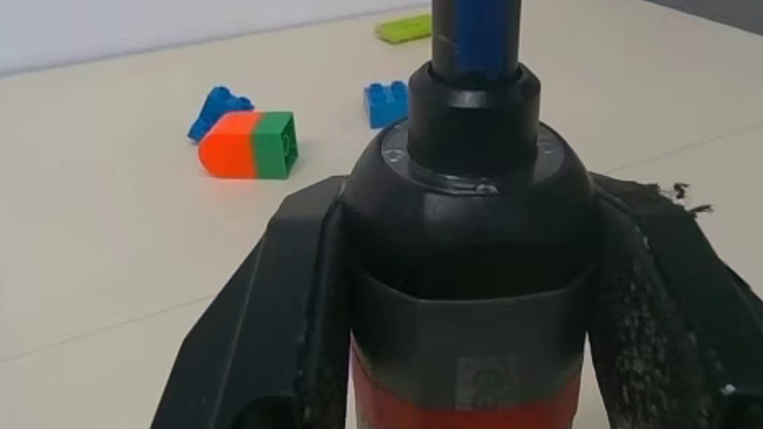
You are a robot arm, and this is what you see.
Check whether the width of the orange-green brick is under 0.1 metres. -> yes
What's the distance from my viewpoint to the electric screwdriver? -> around 0.074 metres
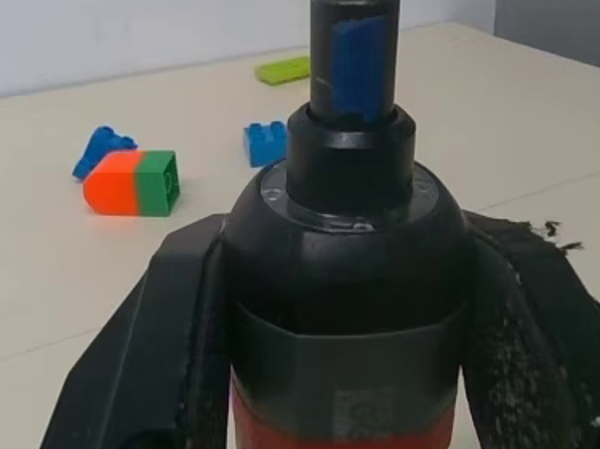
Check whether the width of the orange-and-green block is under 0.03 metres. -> no
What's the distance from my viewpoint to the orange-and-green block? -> around 0.369 metres
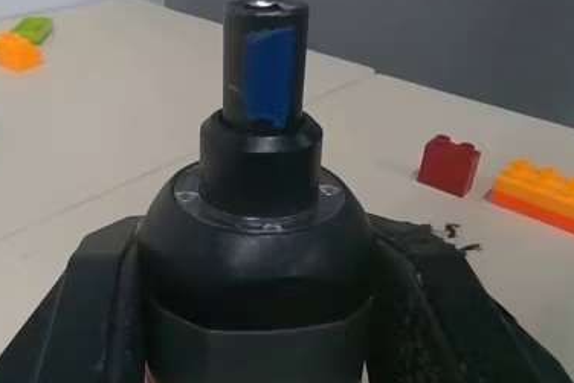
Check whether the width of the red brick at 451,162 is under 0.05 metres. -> yes
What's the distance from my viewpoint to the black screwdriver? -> around 0.072 metres
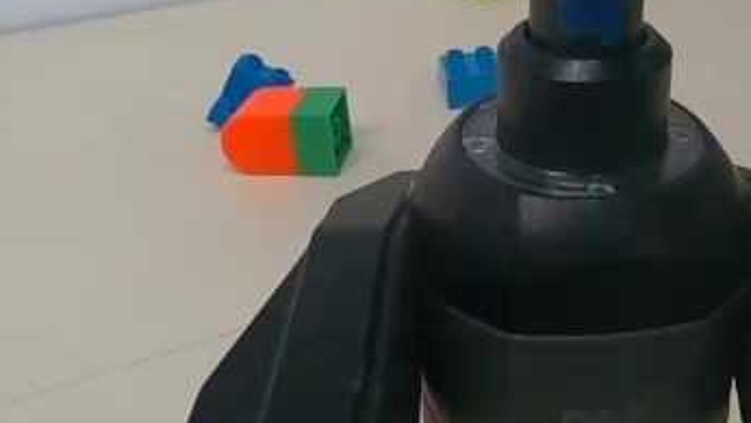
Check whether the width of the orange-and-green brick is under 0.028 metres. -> no
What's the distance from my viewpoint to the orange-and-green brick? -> around 0.369 metres
